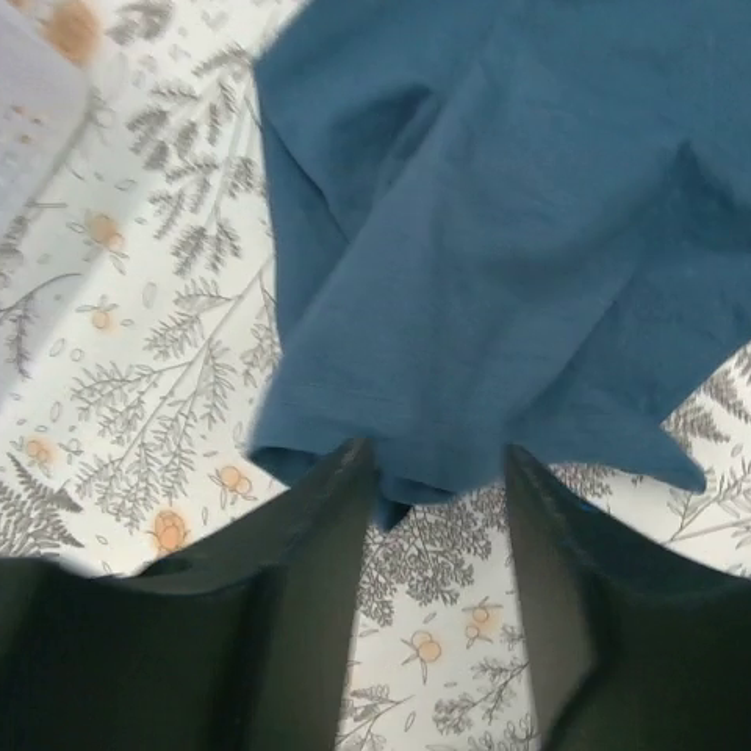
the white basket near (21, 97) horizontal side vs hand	left
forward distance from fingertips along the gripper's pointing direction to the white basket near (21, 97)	19.7 centimeters
